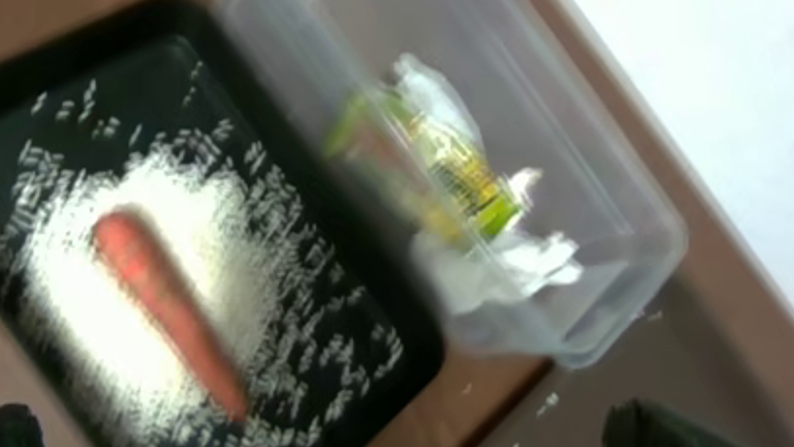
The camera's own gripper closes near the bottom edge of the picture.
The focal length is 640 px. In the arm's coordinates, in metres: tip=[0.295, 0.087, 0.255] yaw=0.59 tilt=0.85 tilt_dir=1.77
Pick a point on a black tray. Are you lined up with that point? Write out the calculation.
Black tray: at (157, 55)
Going straight down, the gripper lands at: (116, 421)
Error right in the picture ≈ 0.002 m
Error up in the picture ≈ 0.214 m
Picture right, in the arm's axes = (cos(yaw), sin(yaw)) = (cos(0.59), sin(0.59)) = (0.831, 0.556)
Picture up, in the arm's axes = (-sin(yaw), cos(yaw)) = (-0.556, 0.831)
Move = error right * picture right + error up * picture up = 0.002 * (0.831, 0.556) + 0.214 * (-0.556, 0.831) = (-0.117, 0.179) m
Goal = tip + move = (0.295, 0.087) + (-0.117, 0.179) = (0.178, 0.266) m
Distance to move = sqrt((-0.117)^2 + 0.179^2) = 0.214 m
Lined up (within 0.02 m)? 0.214 >= 0.02, so no
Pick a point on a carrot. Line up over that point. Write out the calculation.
Carrot: at (135, 258)
Going straight down, the gripper lands at: (116, 421)
Error right in the picture ≈ -0.001 m
Error up in the picture ≈ 0.079 m
Picture right, in the arm's axes = (cos(yaw), sin(yaw)) = (cos(0.59), sin(0.59)) = (0.831, 0.556)
Picture up, in the arm's axes = (-sin(yaw), cos(yaw)) = (-0.556, 0.831)
Move = error right * picture right + error up * picture up = -0.001 * (0.831, 0.556) + 0.079 * (-0.556, 0.831) = (-0.045, 0.065) m
Goal = tip + move = (0.295, 0.087) + (-0.045, 0.065) = (0.250, 0.152) m
Distance to move = sqrt((-0.045)^2 + 0.065^2) = 0.079 m
Lined up before moving (within 0.02 m)? 0.079 >= 0.02, so no
